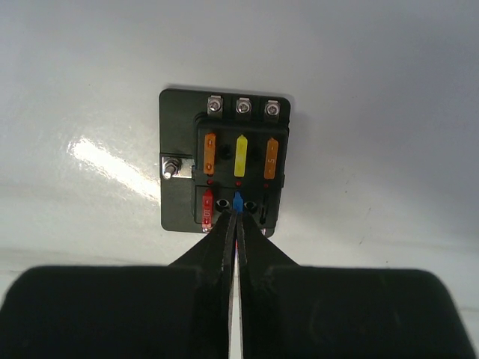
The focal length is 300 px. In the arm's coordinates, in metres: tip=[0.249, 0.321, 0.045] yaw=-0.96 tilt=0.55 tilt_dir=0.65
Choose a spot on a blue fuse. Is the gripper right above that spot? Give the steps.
Blue fuse: pixel (236, 201)
Spot straight below the gripper: (231, 207)
Error right in the picture ≈ 0.003 m
Error up in the picture ≈ 0.005 m
Picture right, in the arm's axes = (cos(yaw), sin(yaw)) = (cos(-0.96), sin(-0.96)) = (0.574, -0.819)
Picture up, in the arm's axes = (-sin(yaw), cos(yaw)) = (0.819, 0.574)
Move = error right · picture right + error up · picture up = 0.003 · (0.574, -0.819) + 0.005 · (0.819, 0.574) = (0.006, 0.000) m
Goal = tip + move = (0.249, 0.321) + (0.006, 0.000) = (0.255, 0.321) m
Length of the move = √(0.006² + 0.000²) = 0.006 m
Lined up (within 0.02 m)? 0.006 < 0.02, so yes
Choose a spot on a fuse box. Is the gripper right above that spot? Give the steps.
Fuse box: pixel (223, 141)
Spot straight below the gripper: (231, 207)
Error right in the picture ≈ -0.004 m
Error up in the picture ≈ 0.037 m
Picture right, in the arm's axes = (cos(yaw), sin(yaw)) = (cos(-0.96), sin(-0.96)) = (0.574, -0.819)
Picture up, in the arm's axes = (-sin(yaw), cos(yaw)) = (0.819, 0.574)
Move = error right · picture right + error up · picture up = -0.004 · (0.574, -0.819) + 0.037 · (0.819, 0.574) = (0.028, 0.025) m
Goal = tip + move = (0.249, 0.321) + (0.028, 0.025) = (0.277, 0.346) m
Length of the move = √(0.028² + 0.025²) = 0.038 m
Lined up (within 0.02 m)? 0.038 ≥ 0.02, so no
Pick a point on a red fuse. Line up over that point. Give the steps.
Red fuse: pixel (206, 220)
Spot straight below the gripper: (231, 207)
Error right in the picture ≈ -0.013 m
Error up in the picture ≈ -0.005 m
Picture right, in the arm's axes = (cos(yaw), sin(yaw)) = (cos(-0.96), sin(-0.96)) = (0.574, -0.819)
Picture up, in the arm's axes = (-sin(yaw), cos(yaw)) = (0.819, 0.574)
Move = error right · picture right + error up · picture up = -0.013 · (0.574, -0.819) + (-0.005) · (0.819, 0.574) = (-0.012, 0.008) m
Goal = tip + move = (0.249, 0.321) + (-0.012, 0.008) = (0.237, 0.329) m
Length of the move = √((-0.012)² + 0.008²) = 0.014 m
Lined up before moving (within 0.02 m)? 0.014 < 0.02, so yes
